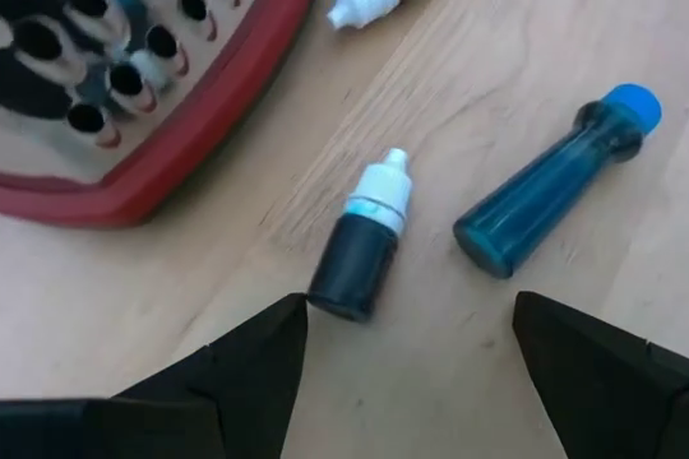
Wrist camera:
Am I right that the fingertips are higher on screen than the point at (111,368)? yes
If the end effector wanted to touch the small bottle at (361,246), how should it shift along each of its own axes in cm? left 1.3 cm / up 1.6 cm / forward 0.2 cm
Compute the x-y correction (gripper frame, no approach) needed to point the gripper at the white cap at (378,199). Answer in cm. left 0.9 cm / up 2.6 cm
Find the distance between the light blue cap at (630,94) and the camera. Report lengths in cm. ~11.2 cm
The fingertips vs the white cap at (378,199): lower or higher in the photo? lower
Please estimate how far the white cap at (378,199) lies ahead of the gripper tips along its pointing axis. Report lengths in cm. ~1.1 cm
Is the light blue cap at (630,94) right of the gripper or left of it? right
